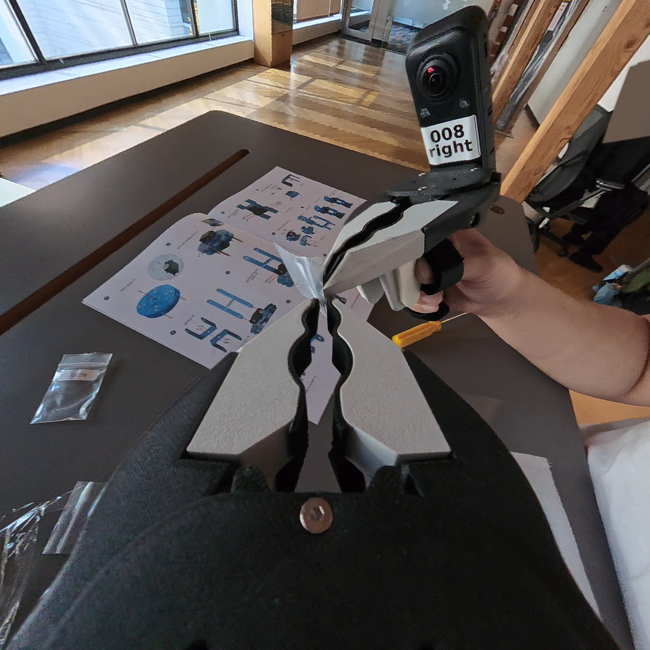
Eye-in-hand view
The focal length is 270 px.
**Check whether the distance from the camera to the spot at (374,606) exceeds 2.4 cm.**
yes

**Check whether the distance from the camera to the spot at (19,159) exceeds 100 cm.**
yes

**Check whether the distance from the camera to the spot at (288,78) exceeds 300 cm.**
yes

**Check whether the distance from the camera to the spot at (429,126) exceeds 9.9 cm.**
yes

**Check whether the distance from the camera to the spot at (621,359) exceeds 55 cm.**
no

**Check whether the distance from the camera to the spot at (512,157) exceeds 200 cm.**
yes

